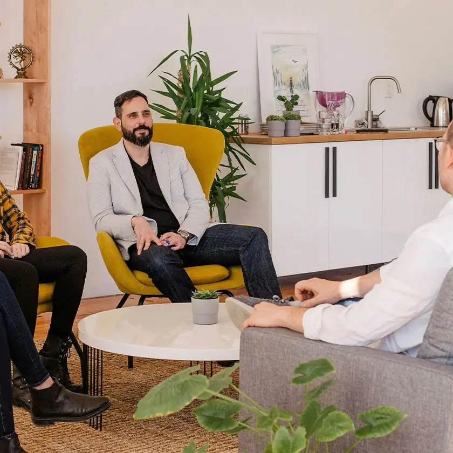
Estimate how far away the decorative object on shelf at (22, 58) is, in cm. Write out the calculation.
Edges: (20, 43), (20, 78)
Real size: about 18.2 cm
Size in the image = 78 - 43 = 35 px
Focal length: about 980 px
Distance from the camera = focal length * real size / size in the image = 980 * 18.2 / 35 = 509.6 cm
